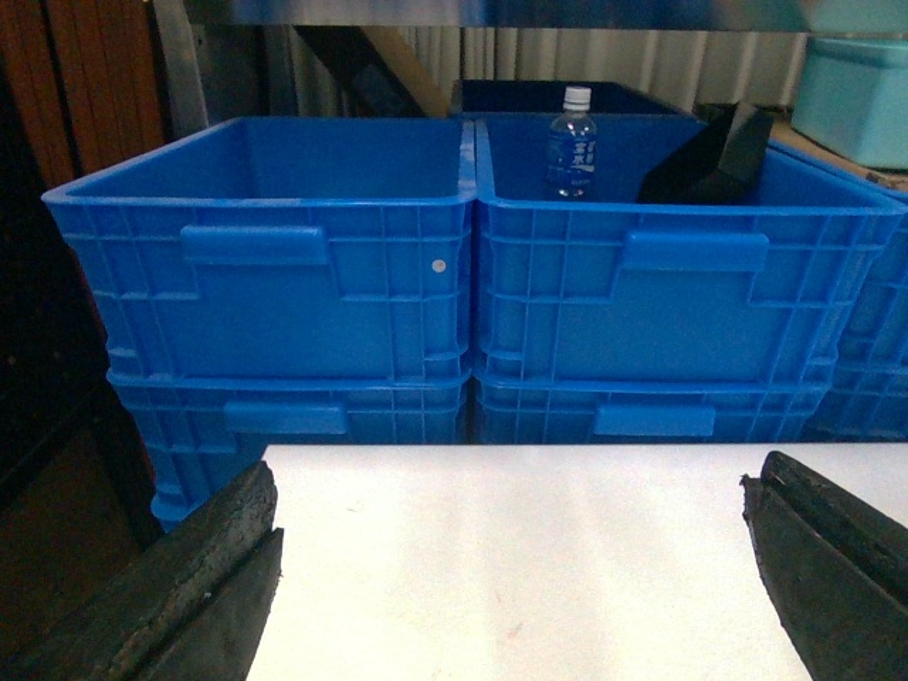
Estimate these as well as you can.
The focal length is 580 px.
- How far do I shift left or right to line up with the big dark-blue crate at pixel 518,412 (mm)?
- right 39 mm
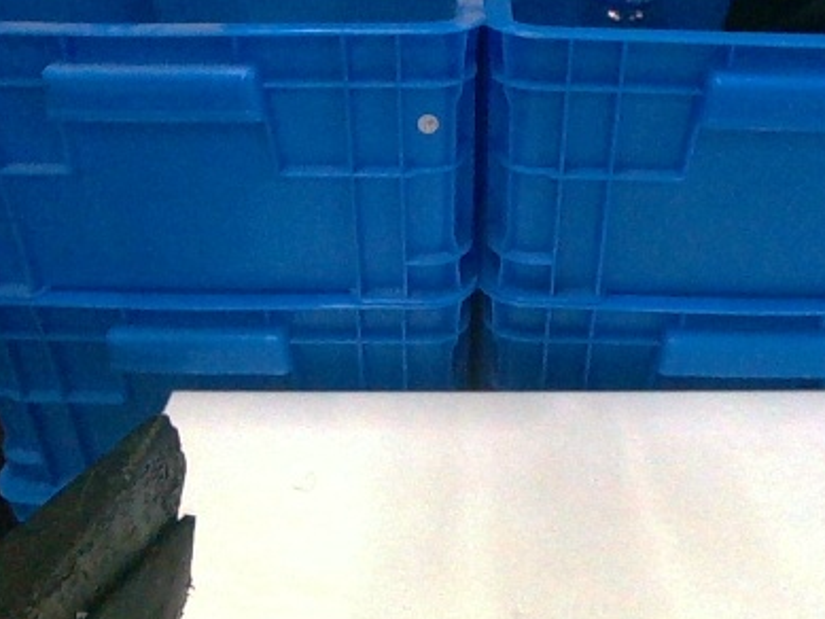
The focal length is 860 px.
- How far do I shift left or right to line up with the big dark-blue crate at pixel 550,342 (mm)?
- right 41 mm
